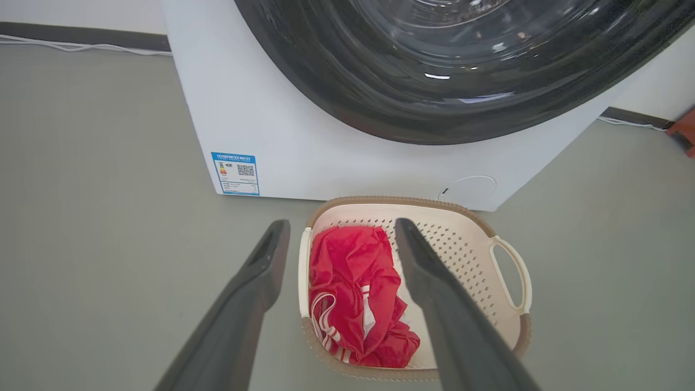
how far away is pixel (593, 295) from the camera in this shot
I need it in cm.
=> about 56.0 centimeters
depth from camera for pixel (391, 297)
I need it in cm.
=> about 39.5 centimeters
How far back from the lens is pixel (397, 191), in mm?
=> about 522 millimeters
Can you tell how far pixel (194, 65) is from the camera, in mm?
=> about 304 millimeters
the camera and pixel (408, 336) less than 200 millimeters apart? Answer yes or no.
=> no
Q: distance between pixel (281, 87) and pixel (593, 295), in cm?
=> about 75.4 centimeters
